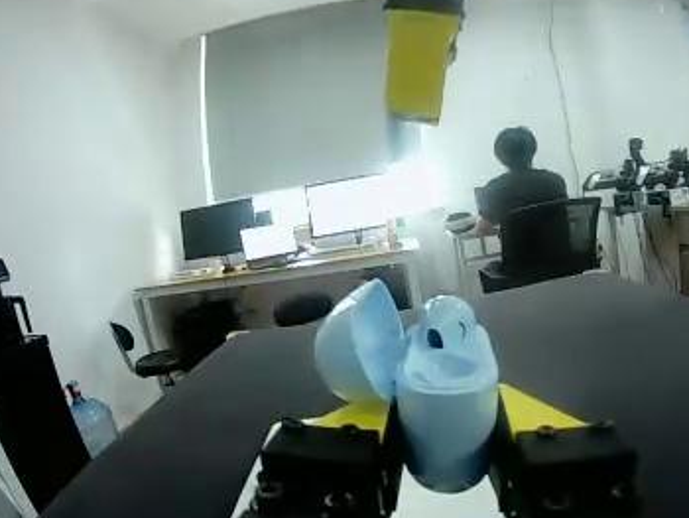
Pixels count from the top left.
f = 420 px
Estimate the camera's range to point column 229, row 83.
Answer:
270.3 centimetres
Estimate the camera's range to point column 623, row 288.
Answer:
51.2 centimetres
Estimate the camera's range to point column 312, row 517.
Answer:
6.9 centimetres
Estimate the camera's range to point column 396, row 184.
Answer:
238.9 centimetres
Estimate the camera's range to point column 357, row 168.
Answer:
256.3 centimetres
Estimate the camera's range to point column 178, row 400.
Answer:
44.7 centimetres
